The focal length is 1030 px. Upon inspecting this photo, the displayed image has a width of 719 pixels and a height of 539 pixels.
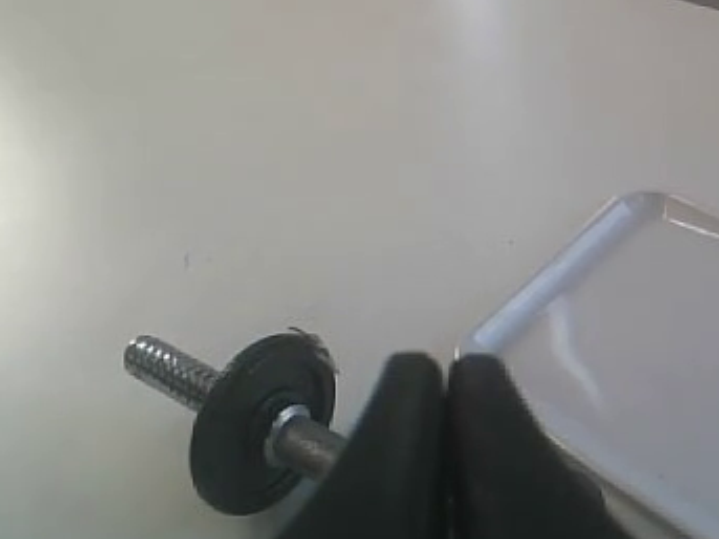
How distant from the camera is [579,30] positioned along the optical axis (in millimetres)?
835

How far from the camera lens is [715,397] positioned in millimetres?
552

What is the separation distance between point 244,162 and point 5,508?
29.9 centimetres

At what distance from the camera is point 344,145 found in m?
0.78

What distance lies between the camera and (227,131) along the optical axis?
32.50 inches

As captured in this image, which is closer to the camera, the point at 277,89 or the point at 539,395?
the point at 539,395

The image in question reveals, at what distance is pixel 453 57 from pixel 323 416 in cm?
39.1

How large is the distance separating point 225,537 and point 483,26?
49.5 centimetres

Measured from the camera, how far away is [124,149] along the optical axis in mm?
833

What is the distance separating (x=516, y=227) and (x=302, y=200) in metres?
0.16

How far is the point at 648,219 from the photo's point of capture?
658 mm

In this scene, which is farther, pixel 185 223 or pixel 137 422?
pixel 185 223

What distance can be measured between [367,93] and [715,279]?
0.33 metres

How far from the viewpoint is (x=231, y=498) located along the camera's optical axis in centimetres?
54.1

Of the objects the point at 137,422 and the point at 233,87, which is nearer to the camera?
the point at 137,422

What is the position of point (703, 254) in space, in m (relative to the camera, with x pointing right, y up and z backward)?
(0.211, 0.009, -0.626)

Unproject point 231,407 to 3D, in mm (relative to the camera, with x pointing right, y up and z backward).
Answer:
(-61, -66, -520)

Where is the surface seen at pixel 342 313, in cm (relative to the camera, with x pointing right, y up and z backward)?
(-1.0, -2.7, -65.5)

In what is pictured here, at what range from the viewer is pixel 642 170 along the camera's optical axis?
2.277 ft

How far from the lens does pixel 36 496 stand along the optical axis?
604 mm

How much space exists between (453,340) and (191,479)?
16.5cm

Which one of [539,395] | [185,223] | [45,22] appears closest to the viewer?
[539,395]

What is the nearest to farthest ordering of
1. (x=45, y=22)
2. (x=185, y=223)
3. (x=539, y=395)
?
1. (x=539, y=395)
2. (x=185, y=223)
3. (x=45, y=22)
